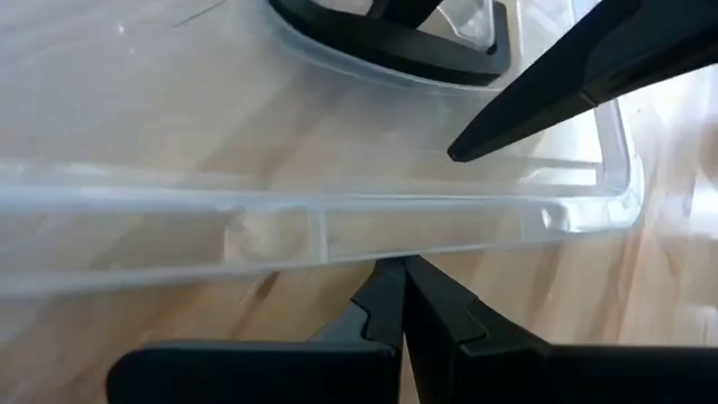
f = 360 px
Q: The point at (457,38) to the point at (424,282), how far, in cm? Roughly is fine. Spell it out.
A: Eight centimetres
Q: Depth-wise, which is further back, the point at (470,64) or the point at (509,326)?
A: The point at (470,64)
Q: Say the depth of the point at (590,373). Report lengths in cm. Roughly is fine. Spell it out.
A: Three centimetres
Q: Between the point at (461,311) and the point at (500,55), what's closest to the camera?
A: The point at (461,311)
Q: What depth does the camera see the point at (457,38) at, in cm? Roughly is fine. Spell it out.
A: Twelve centimetres
